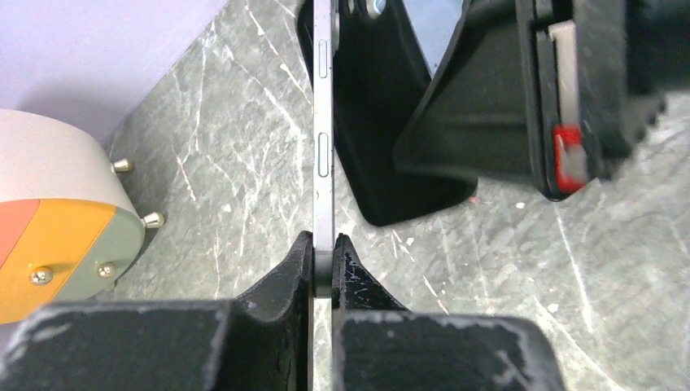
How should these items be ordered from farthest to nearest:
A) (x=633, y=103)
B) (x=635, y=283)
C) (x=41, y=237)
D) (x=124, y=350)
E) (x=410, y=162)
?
(x=41, y=237) → (x=635, y=283) → (x=410, y=162) → (x=633, y=103) → (x=124, y=350)

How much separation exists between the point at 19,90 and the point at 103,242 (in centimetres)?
25.1

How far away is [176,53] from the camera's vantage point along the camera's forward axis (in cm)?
55.9

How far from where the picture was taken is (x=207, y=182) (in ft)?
1.669

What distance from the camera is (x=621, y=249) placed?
29.4 centimetres

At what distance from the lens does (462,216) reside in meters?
0.352

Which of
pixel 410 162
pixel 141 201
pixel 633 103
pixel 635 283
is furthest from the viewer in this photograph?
pixel 141 201

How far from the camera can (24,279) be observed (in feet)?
1.383

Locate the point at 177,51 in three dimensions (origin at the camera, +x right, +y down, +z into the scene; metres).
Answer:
(-0.266, -0.234, 0.558)

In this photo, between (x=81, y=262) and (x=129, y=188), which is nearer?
(x=81, y=262)

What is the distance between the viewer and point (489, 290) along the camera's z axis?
335 mm

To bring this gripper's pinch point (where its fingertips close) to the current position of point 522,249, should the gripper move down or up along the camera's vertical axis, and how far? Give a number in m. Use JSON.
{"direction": "down", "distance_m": 0.031}

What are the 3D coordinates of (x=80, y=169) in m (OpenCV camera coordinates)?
(-0.338, -0.037, 0.445)

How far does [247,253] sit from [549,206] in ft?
1.159

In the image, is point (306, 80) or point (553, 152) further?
point (306, 80)

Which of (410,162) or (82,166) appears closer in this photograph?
(410,162)

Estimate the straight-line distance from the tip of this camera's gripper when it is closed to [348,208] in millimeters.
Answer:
259

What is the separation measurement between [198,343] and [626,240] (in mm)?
363

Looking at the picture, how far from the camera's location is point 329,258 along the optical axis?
111 mm

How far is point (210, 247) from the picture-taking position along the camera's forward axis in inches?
19.43

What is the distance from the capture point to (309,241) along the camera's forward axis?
0.419ft

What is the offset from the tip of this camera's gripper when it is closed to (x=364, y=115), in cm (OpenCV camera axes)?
(1.8, -6.6, 6.0)

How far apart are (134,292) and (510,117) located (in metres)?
0.608

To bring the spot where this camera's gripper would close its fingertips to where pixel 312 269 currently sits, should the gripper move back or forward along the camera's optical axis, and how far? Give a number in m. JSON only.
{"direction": "back", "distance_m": 0.044}

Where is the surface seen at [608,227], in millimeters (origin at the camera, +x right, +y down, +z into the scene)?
(228, 26, 299)

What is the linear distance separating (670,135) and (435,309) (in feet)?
0.821

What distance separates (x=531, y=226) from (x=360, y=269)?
0.281m
